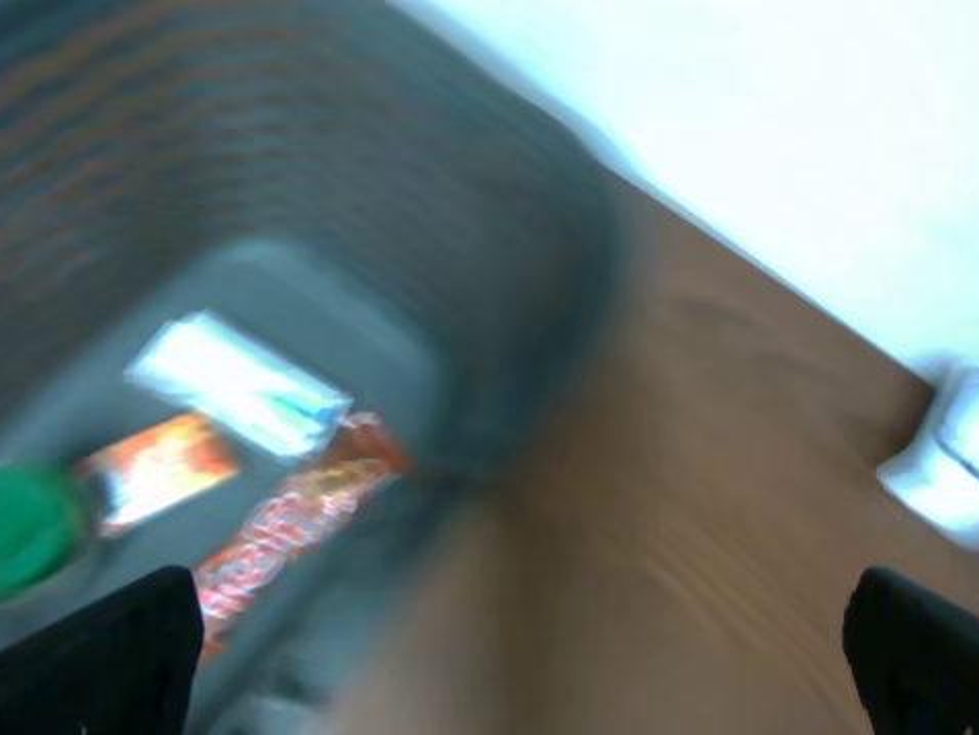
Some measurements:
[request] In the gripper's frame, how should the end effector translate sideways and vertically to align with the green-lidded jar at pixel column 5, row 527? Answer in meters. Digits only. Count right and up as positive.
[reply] -0.266, -0.152
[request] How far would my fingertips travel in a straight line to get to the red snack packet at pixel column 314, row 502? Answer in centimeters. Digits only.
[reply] 39.7
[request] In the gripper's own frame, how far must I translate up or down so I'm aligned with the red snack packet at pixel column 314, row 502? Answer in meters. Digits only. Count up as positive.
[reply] -0.215
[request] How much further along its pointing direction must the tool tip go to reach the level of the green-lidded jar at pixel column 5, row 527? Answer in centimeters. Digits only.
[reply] 19.7
